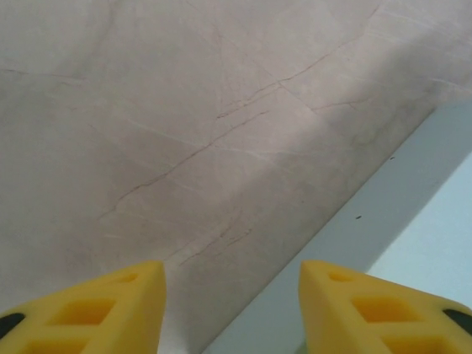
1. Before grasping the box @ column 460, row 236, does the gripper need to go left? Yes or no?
no
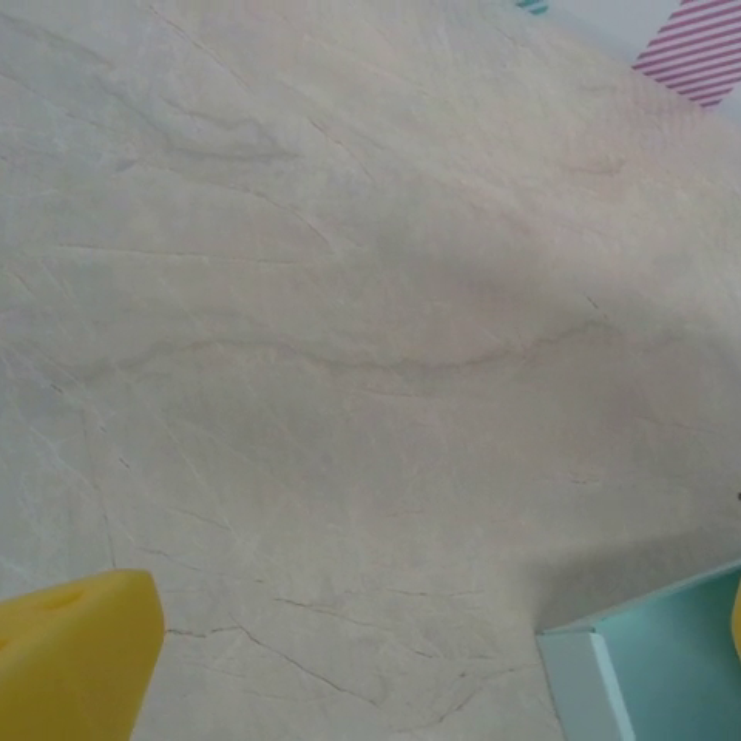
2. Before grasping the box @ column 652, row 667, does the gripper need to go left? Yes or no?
no
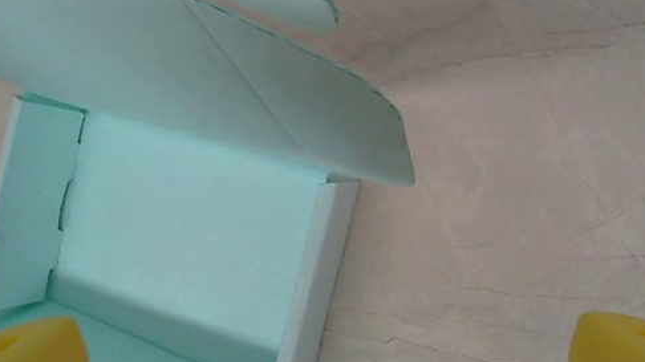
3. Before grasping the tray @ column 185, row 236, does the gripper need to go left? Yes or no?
yes
